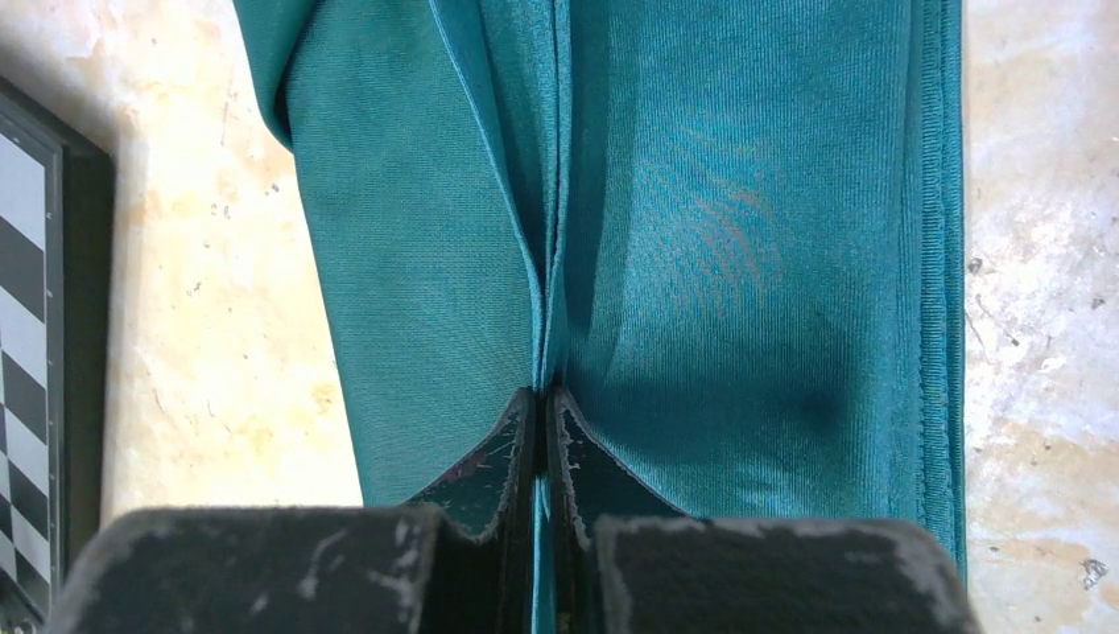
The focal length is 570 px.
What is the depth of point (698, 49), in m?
0.117
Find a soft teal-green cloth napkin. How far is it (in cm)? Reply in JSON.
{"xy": [631, 185], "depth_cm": 13.0}
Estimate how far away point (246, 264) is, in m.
0.201
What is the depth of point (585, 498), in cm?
7.9
